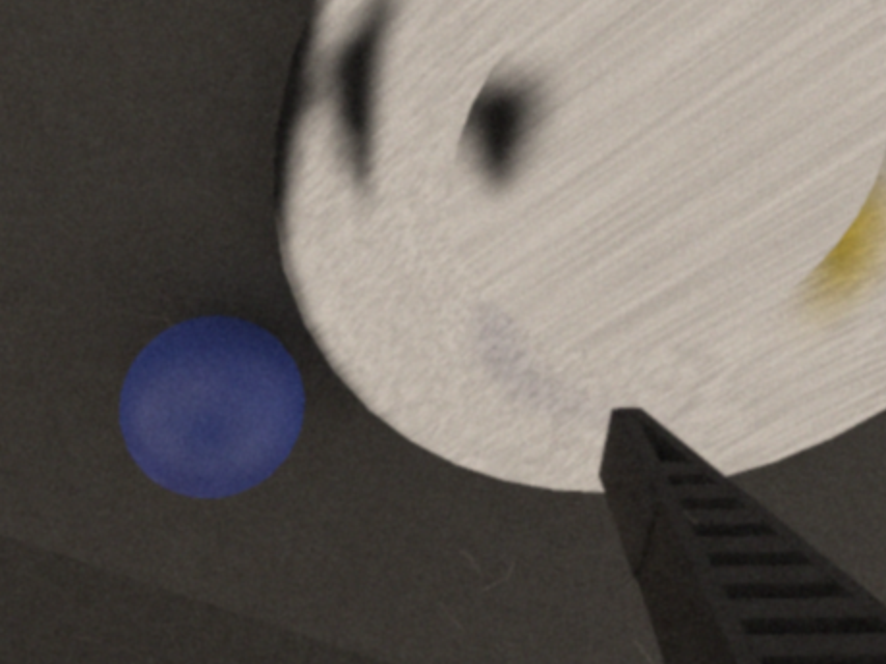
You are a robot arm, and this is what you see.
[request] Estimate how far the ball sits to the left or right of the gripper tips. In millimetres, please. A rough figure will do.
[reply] Left by 15 mm.
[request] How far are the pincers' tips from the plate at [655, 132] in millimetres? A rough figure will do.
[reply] Around 98 mm.
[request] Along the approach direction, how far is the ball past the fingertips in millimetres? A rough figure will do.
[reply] Around 22 mm.
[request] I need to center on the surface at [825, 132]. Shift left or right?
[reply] Right.
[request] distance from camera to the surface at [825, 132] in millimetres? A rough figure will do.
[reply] Around 140 mm.
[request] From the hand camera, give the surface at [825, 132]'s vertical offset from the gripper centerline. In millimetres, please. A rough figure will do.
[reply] Up by 32 mm.
